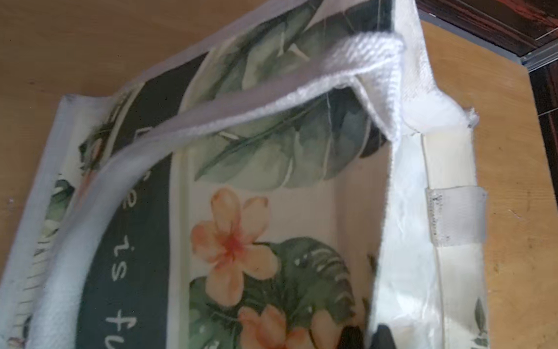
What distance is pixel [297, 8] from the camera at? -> 0.134 m
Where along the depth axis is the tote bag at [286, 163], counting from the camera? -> 0.127 m
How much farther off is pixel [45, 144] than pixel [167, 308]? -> 0.151 m
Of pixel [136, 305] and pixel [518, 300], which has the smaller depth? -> pixel [136, 305]
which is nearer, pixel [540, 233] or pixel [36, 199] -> pixel [36, 199]
